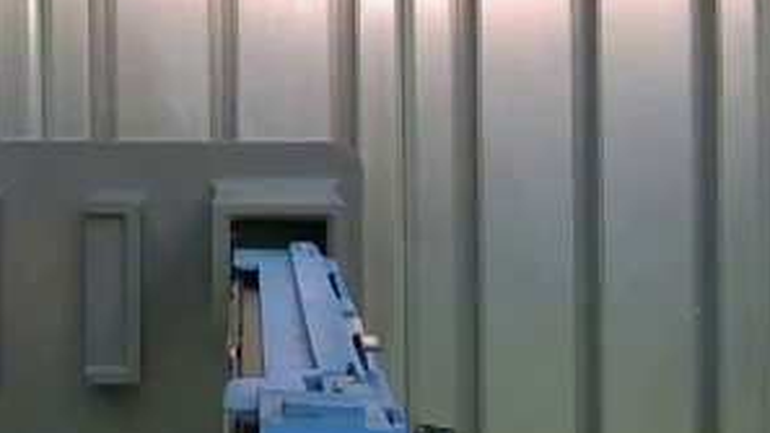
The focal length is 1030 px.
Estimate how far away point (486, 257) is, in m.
0.34
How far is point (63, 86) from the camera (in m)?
0.34
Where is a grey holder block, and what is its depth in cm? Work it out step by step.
Position in the image: (115, 247)
Endpoints: (114, 193), (114, 385)
Size in pixels = 385 − 193 = 192 px
Actual size ≈ 6.0 cm
Depth = focal length × actual size / size in pixels = 1030 × 6.0 / 192 = 32.2 cm
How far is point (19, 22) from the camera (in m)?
0.34
